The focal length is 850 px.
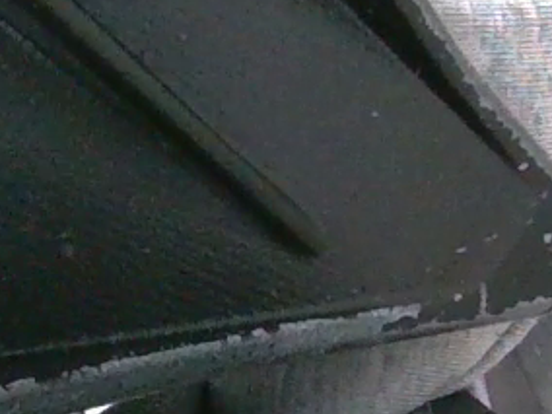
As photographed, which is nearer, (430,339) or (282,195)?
(282,195)

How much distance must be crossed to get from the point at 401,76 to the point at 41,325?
3.8cm

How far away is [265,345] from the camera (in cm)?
7.5

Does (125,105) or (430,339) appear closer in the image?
(125,105)

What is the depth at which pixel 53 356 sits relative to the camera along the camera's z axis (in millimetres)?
68

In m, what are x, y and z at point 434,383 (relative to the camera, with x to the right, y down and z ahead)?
(0.020, 0.022, 0.104)

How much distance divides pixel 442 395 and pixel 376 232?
1.41 inches

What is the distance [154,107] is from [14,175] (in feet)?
0.039

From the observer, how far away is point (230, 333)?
0.242ft

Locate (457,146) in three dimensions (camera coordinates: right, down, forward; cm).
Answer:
(1.8, -0.6, 8.2)

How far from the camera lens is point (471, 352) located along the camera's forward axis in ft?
0.343

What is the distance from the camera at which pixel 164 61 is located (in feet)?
0.226

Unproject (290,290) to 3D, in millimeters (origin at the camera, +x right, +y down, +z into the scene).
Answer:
(1, 8, 77)

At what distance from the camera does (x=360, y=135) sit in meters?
0.077

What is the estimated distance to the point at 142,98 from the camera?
6.7cm

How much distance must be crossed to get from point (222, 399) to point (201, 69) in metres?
0.054

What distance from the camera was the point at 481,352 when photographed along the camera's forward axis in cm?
10.6

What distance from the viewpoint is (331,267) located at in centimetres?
7.8
